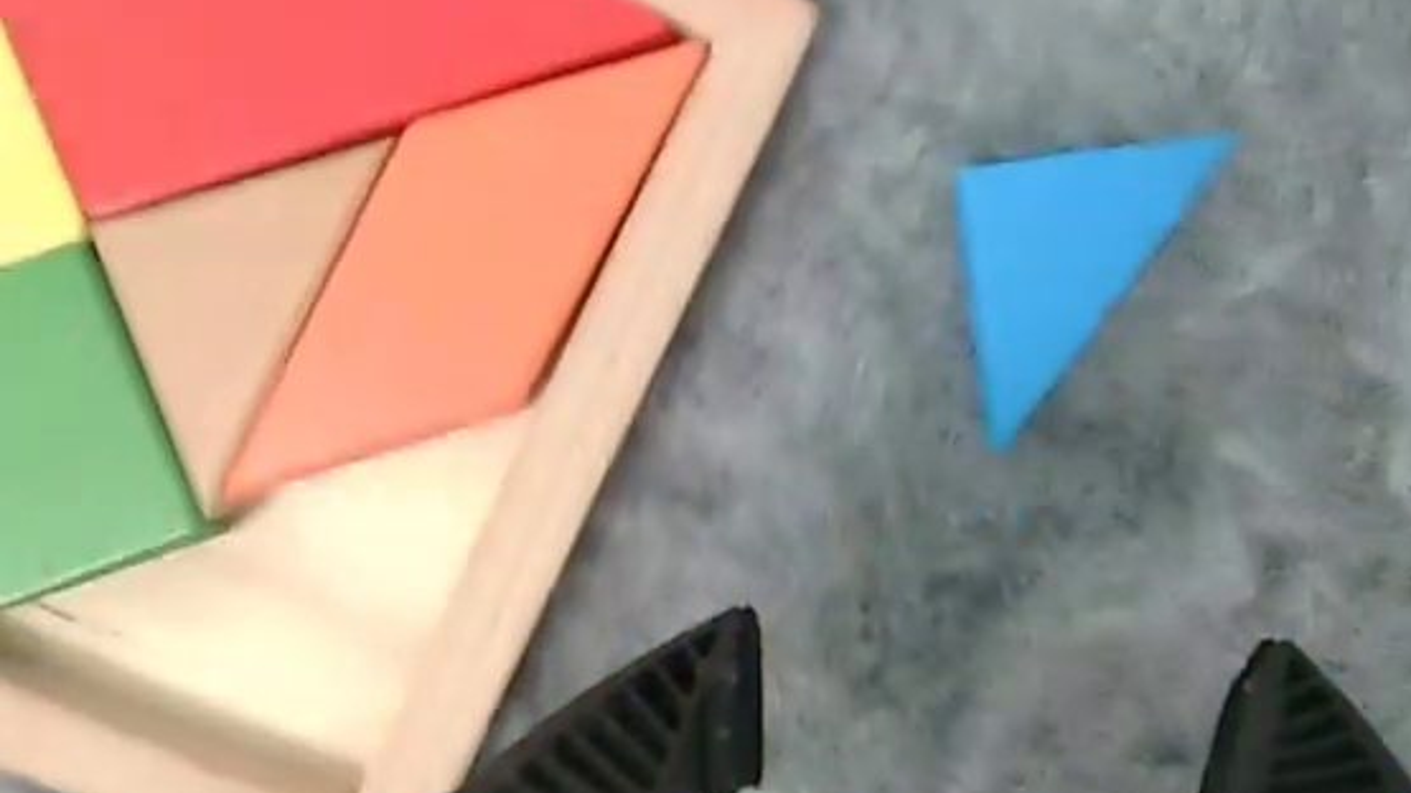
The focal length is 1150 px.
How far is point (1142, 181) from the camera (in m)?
0.144
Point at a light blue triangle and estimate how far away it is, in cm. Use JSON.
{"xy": [1069, 265], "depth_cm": 14.3}
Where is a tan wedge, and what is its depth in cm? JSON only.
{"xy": [217, 288], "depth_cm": 13.3}
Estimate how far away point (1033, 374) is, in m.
0.145
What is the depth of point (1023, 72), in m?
0.146
